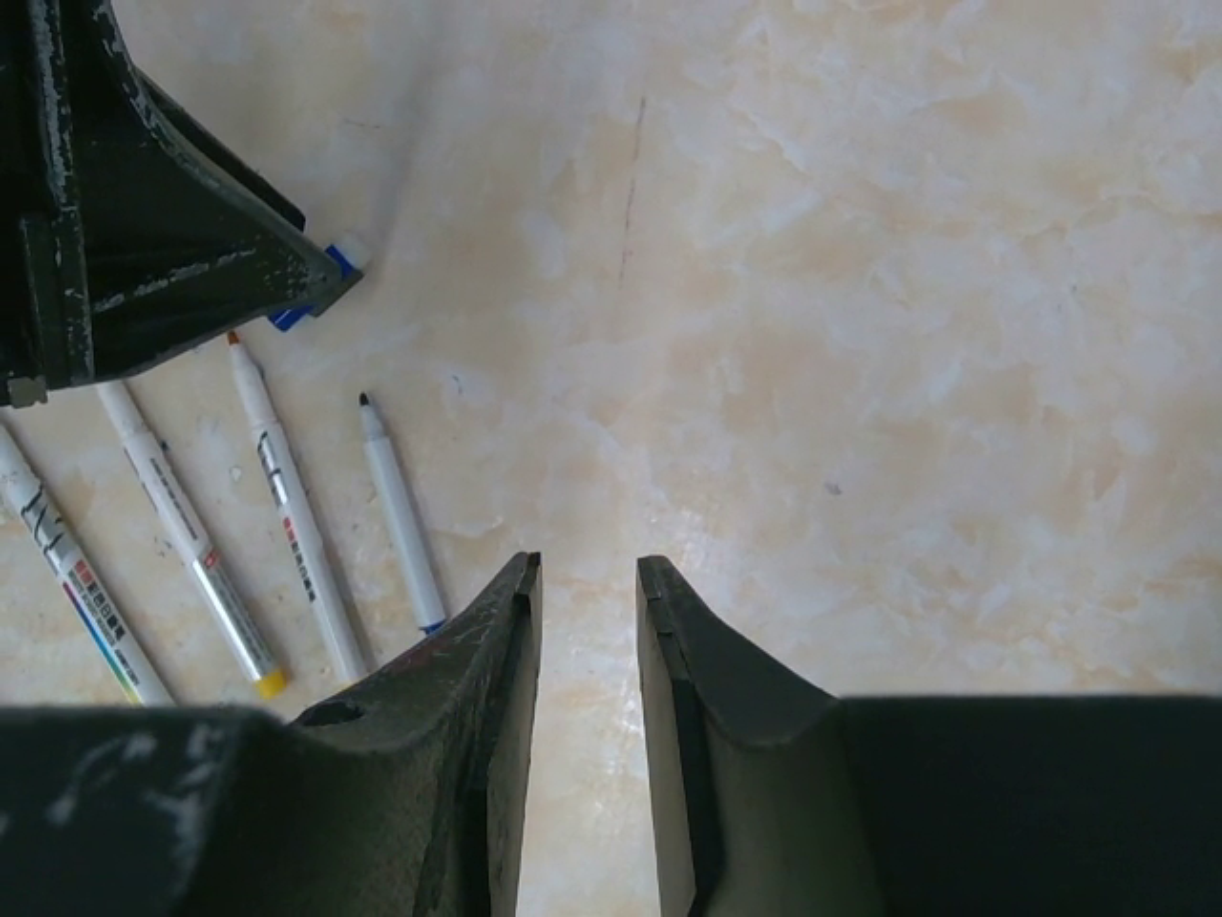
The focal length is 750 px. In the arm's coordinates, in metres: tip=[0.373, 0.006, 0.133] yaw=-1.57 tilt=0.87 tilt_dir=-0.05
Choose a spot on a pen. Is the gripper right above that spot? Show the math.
Pen: pixel (273, 449)
Spot straight below the gripper: (577, 520)
Error right in the picture: about -0.102 m
Error up in the picture: about 0.024 m
Picture right, in the arm's axes = (cos(yaw), sin(yaw)) = (cos(-1.57), sin(-1.57)) = (0.001, -1.000)
Picture up, in the arm's axes = (-sin(yaw), cos(yaw)) = (1.000, 0.001)
Move = error right * picture right + error up * picture up = -0.102 * (0.001, -1.000) + 0.024 * (1.000, 0.001) = (0.024, 0.102) m
New position = tip + move = (0.373, 0.006) + (0.024, 0.102) = (0.397, 0.108) m
Length of the move = sqrt(0.024^2 + 0.102^2) = 0.105 m
Lined up (within 0.02 m)? 0.105 >= 0.02, so no
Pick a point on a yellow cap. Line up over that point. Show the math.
Yellow cap: pixel (273, 682)
Spot straight below the gripper: (577, 520)
Error right in the picture: about -0.104 m
Error up in the picture: about -0.057 m
Picture right, in the arm's axes = (cos(yaw), sin(yaw)) = (cos(-1.57), sin(-1.57)) = (0.001, -1.000)
Picture up, in the arm's axes = (-sin(yaw), cos(yaw)) = (1.000, 0.001)
Move = error right * picture right + error up * picture up = -0.104 * (0.001, -1.000) + (-0.057) * (1.000, 0.001) = (-0.057, 0.104) m
New position = tip + move = (0.373, 0.006) + (-0.057, 0.104) = (0.316, 0.110) m
Length of the move = sqrt((-0.057)^2 + 0.104^2) = 0.119 m
Lined up before the move (within 0.02 m)? 0.119 >= 0.02, so no
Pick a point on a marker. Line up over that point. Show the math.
Marker: pixel (146, 457)
Spot straight below the gripper: (577, 520)
Error right in the picture: about -0.145 m
Error up in the picture: about 0.021 m
Picture right, in the arm's axes = (cos(yaw), sin(yaw)) = (cos(-1.57), sin(-1.57)) = (0.001, -1.000)
Picture up, in the arm's axes = (-sin(yaw), cos(yaw)) = (1.000, 0.001)
Move = error right * picture right + error up * picture up = -0.145 * (0.001, -1.000) + 0.021 * (1.000, 0.001) = (0.021, 0.145) m
New position = tip + move = (0.373, 0.006) + (0.021, 0.145) = (0.394, 0.151) m
Length of the move = sqrt(0.021^2 + 0.145^2) = 0.147 m
Lined up before the move (within 0.02 m)? 0.147 >= 0.02, so no
